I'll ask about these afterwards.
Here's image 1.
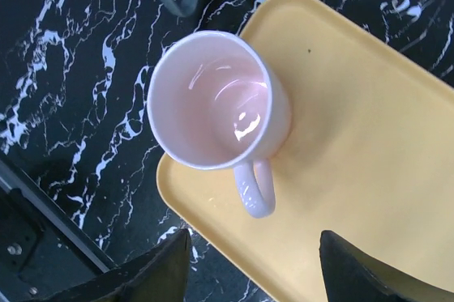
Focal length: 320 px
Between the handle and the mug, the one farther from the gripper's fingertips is the mug.
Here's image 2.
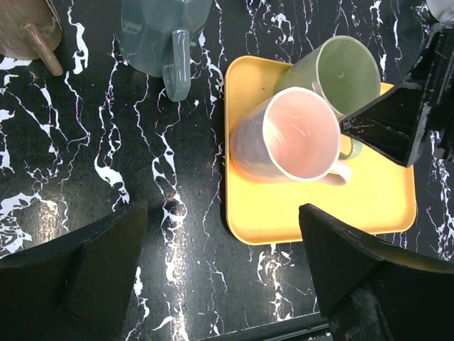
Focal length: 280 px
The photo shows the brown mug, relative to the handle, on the left.
